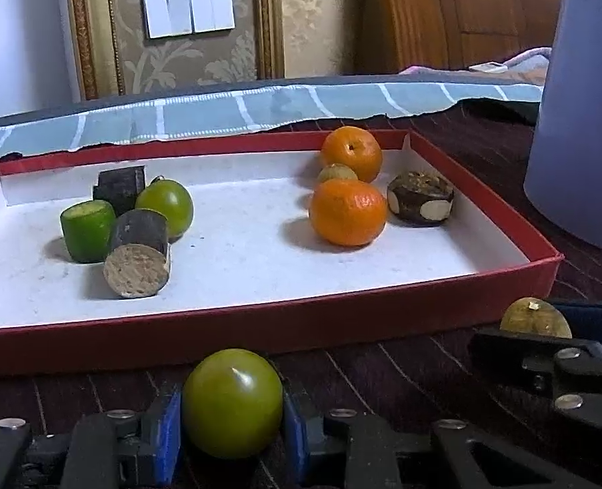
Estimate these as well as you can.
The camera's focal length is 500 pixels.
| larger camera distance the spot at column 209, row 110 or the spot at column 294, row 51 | The spot at column 294, row 51. |
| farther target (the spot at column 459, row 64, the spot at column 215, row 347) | The spot at column 459, row 64. |
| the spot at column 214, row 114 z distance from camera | 51.9 cm. |
